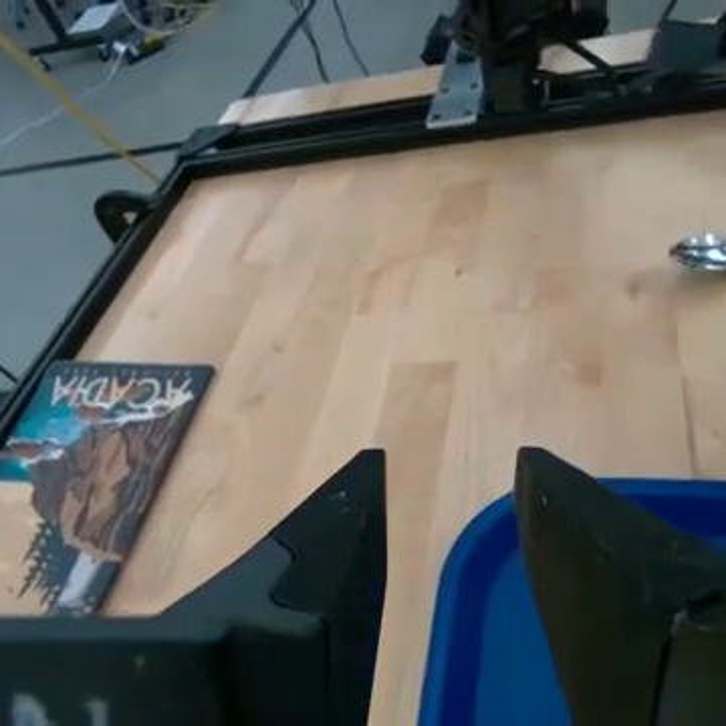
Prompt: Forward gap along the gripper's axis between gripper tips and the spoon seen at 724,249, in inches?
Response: 13.7 in

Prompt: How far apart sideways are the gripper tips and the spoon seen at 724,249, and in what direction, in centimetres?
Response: 21.5 cm right

